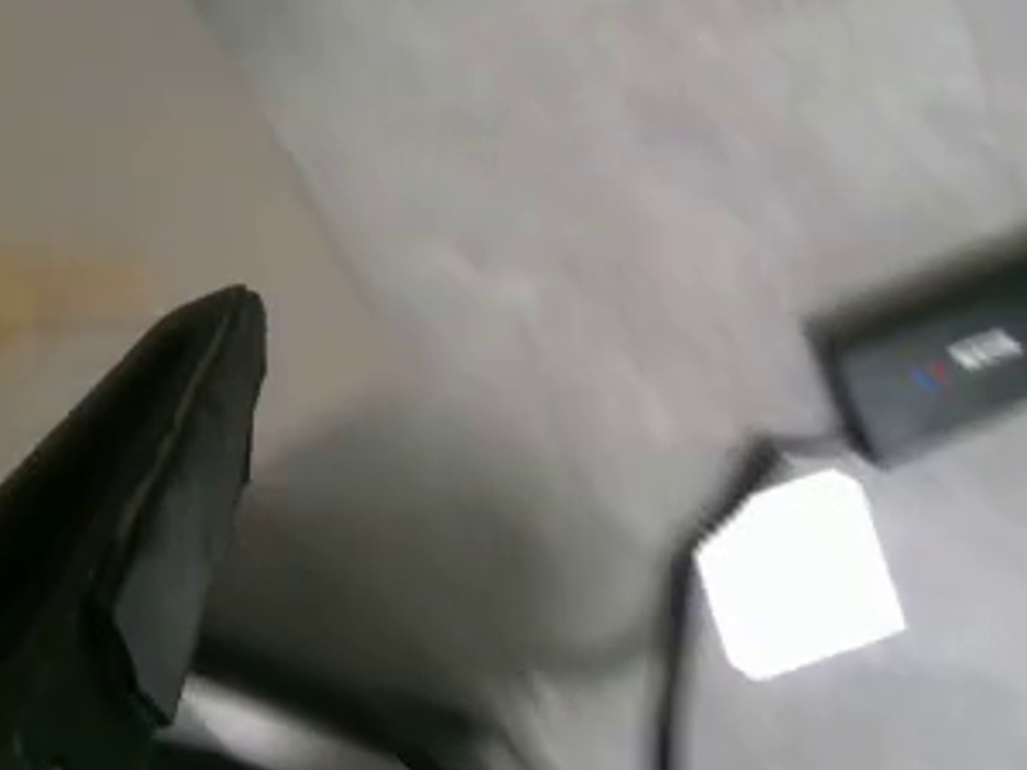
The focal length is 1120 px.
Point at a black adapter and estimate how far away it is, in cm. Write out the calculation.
Location: (977, 337)
Edge pixels: (943, 264), (1005, 409)
Span in pixels = √((1005 - 943)² + (409 - 264)²) = 158 px
Physical span ≈ 10.5 cm
Distance = focal length × physical span / span in pixels = 1120 × 10.5 / 158 = 74.4 cm
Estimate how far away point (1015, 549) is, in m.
0.791
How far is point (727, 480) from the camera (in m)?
0.776
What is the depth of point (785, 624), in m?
0.792
